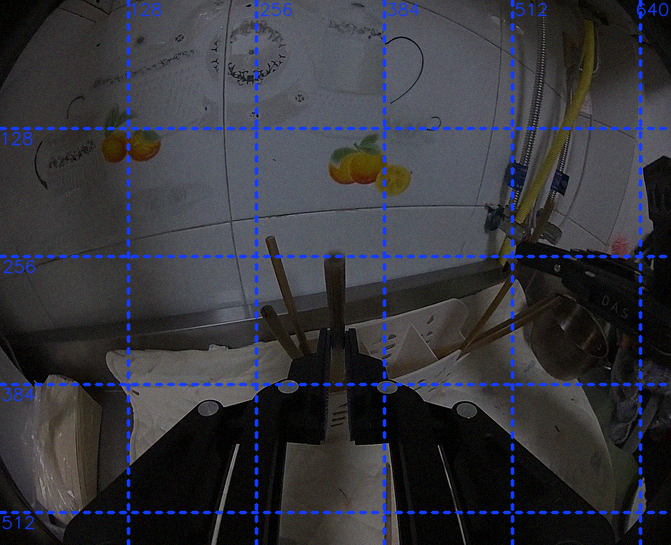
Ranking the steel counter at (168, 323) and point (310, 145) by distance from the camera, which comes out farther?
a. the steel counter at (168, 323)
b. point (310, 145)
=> a
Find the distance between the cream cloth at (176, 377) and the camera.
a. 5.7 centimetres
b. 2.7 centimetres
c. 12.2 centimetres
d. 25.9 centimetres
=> d
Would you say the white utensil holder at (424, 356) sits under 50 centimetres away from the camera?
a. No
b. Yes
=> b
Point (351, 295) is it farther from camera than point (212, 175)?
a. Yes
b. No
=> a
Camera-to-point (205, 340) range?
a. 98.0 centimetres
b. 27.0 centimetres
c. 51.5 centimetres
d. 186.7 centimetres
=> b
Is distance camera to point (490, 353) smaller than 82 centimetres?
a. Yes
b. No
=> a
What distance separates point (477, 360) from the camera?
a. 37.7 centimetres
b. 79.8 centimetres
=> a
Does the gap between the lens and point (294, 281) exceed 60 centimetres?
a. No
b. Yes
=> a
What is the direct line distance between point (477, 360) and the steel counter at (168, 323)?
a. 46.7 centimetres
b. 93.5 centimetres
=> a
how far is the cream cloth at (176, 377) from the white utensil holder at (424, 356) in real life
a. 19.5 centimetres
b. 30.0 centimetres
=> b
